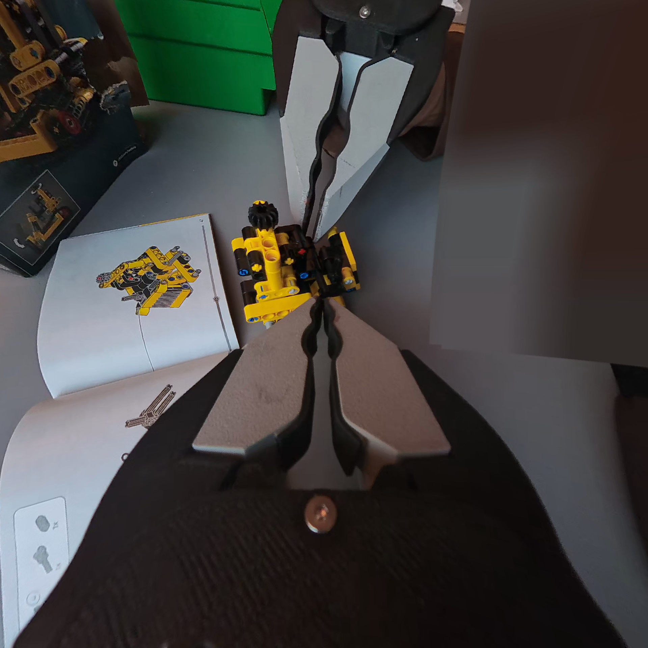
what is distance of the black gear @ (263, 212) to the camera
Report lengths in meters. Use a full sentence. The black gear @ (263, 212) lies at roughly 0.124 meters from the camera.
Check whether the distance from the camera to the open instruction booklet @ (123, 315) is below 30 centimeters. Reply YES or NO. YES
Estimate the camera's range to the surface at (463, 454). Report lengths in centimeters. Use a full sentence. The estimated depth of the surface at (463, 454) from the camera is 6.4 centimeters.
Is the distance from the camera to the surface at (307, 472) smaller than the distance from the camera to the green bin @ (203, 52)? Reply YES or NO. YES
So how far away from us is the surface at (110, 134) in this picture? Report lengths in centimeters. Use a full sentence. The surface at (110, 134) lies at roughly 20.3 centimeters from the camera.
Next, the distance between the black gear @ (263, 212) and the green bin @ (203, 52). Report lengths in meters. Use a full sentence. distance from the black gear @ (263, 212) to the green bin @ (203, 52) is roughly 0.216 meters
